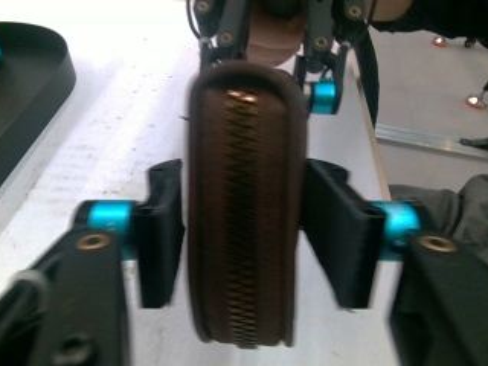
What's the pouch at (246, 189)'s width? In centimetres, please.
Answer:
3.1
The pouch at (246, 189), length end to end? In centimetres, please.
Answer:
8.2
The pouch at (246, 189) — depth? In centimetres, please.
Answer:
8.8
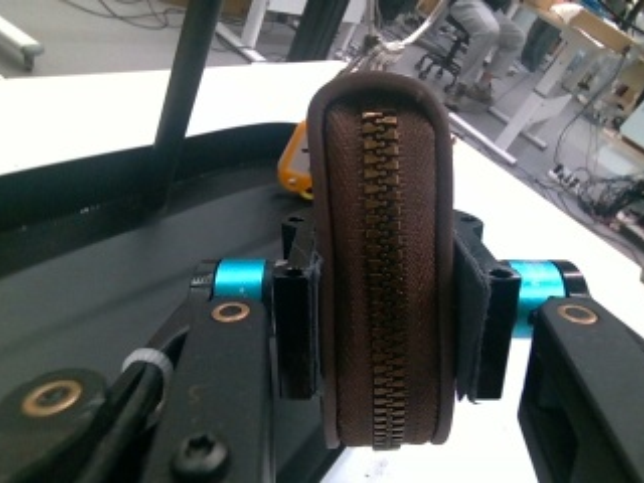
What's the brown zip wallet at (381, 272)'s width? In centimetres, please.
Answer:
2.7
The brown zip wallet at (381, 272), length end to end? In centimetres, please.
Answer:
8.0
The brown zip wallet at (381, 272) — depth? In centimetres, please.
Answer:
9.2
